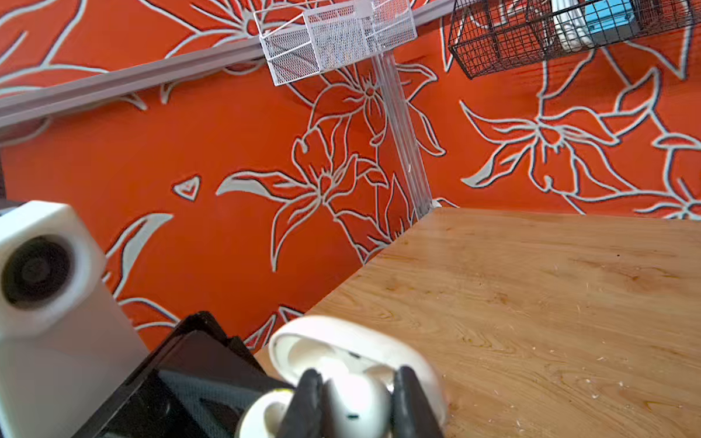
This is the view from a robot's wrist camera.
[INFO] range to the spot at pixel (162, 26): 57.5 cm
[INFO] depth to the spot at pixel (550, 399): 39.9 cm
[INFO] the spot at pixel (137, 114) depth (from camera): 56.4 cm
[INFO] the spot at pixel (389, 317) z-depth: 60.5 cm
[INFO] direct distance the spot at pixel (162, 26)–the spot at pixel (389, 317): 53.6 cm
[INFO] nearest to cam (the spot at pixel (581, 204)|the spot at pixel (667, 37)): The spot at pixel (667, 37)
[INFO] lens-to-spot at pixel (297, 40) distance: 59.9 cm
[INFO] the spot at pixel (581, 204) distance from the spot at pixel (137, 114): 74.3 cm
